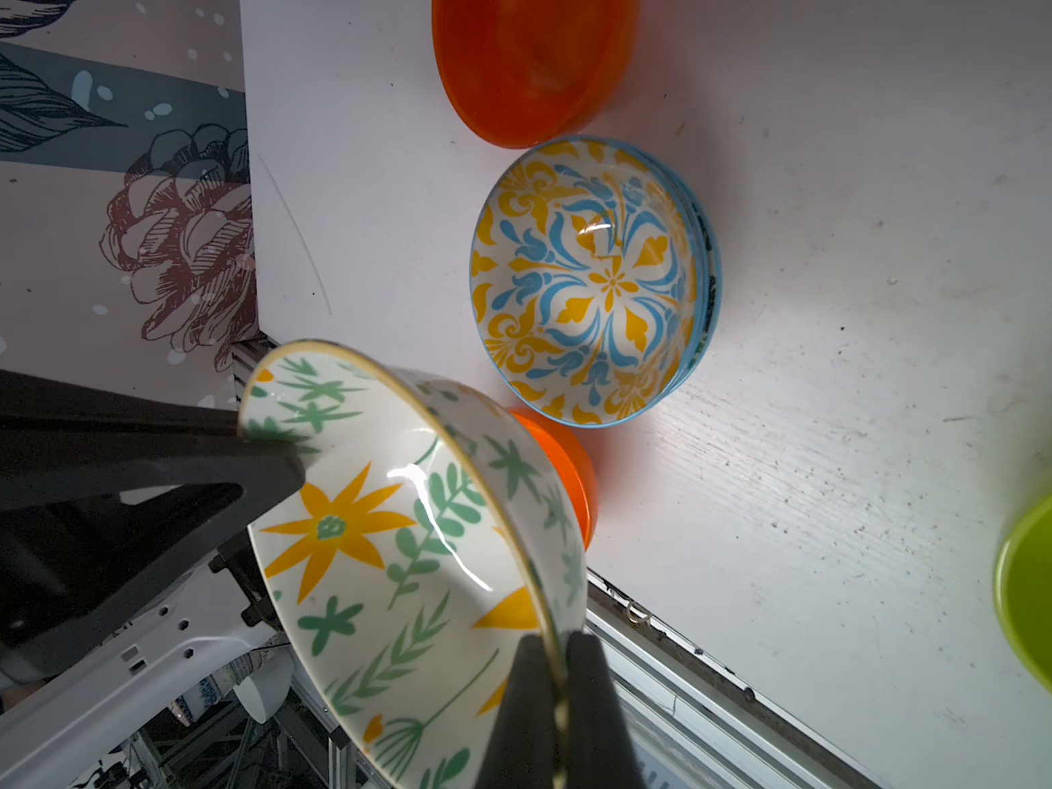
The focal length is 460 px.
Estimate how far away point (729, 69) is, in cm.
21.8
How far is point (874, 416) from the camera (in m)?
0.225
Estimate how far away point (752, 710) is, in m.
0.308
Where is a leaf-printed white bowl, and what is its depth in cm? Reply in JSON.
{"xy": [422, 550], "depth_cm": 16.1}
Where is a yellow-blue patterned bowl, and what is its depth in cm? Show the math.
Location: (588, 260)
Edge pixels: (470, 281), (708, 281)
Size in pixels = 708 - 470 = 238 px
Physical size ≈ 11.7 cm
Distance from the camera = focal length * physical size / size in pixels = 460 * 11.7 / 238 = 22.6 cm
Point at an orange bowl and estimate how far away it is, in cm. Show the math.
Location: (535, 60)
Edge pixels: (439, 74), (623, 74)
Size in pixels = 623 - 439 = 184 px
Physical size ≈ 9.6 cm
Distance from the camera = focal length * physical size / size in pixels = 460 * 9.6 / 184 = 24.0 cm
